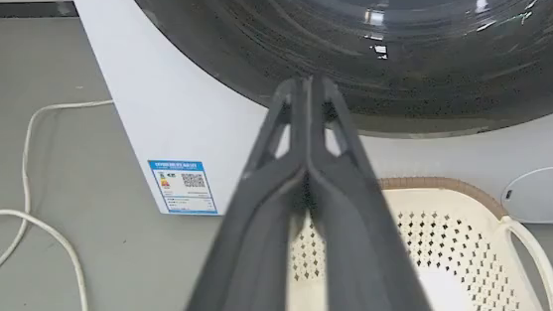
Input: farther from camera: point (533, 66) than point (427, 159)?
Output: no
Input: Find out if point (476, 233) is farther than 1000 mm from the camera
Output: no
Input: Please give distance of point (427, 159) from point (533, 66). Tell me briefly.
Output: roughly 193 mm
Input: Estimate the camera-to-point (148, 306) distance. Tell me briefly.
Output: I'd say 656 mm.
